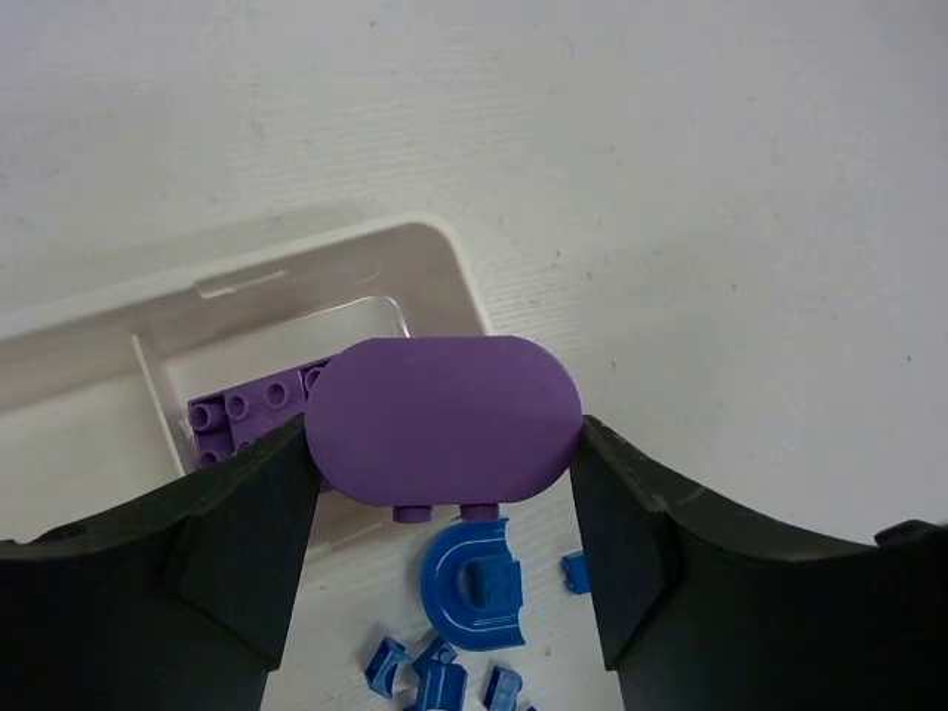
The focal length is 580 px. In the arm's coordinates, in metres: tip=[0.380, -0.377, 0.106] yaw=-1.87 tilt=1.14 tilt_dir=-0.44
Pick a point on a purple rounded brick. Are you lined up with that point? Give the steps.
Purple rounded brick: pixel (416, 421)
Going straight down, the gripper lands at: (455, 427)
Error right in the picture ≈ -0.013 m
Error up in the picture ≈ -0.001 m
Picture right, in the arm's axes = (cos(yaw), sin(yaw)) = (cos(-1.87), sin(-1.87)) = (-0.295, -0.956)
Picture up, in the arm's axes = (-sin(yaw), cos(yaw)) = (0.956, -0.295)
Move = error right × picture right + error up × picture up = -0.013 × (-0.295, -0.956) + (-0.001) × (0.956, -0.295) = (0.003, 0.013) m
Goal = tip + move = (0.380, -0.377) + (0.003, 0.013) = (0.383, -0.364) m
Distance to move = √(0.003² + 0.013²) = 0.013 m
Lined up (within 0.02 m)? 0.013 < 0.02, so yes
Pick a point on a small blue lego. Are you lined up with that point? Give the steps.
Small blue lego: pixel (573, 563)
Going straight down, the gripper lands at: (455, 427)
Error right in the picture ≈ 0.077 m
Error up in the picture ≈ -0.045 m
Picture right, in the arm's axes = (cos(yaw), sin(yaw)) = (cos(-1.87), sin(-1.87)) = (-0.295, -0.956)
Picture up, in the arm's axes = (-sin(yaw), cos(yaw)) = (0.956, -0.295)
Move = error right × picture right + error up × picture up = 0.077 × (-0.295, -0.956) + (-0.045) × (0.956, -0.295) = (-0.066, -0.060) m
Goal = tip + move = (0.380, -0.377) + (-0.066, -0.060) = (0.314, -0.437) m
Distance to move = √((-0.066)² + (-0.060)²) = 0.089 m
Lined up (within 0.02 m)? 0.089 ≥ 0.02, so no
